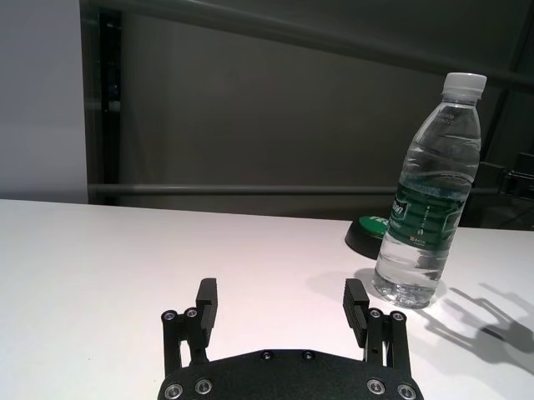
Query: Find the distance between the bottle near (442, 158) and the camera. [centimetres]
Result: about 27.9cm
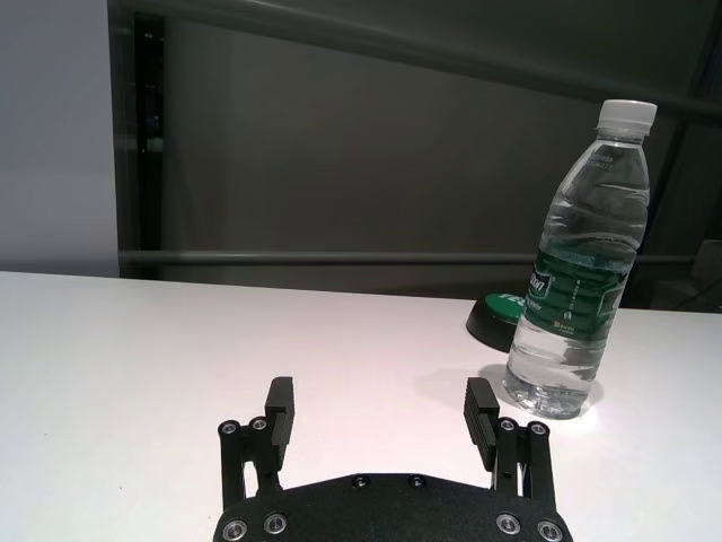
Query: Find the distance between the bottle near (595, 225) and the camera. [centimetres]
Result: about 28.0cm
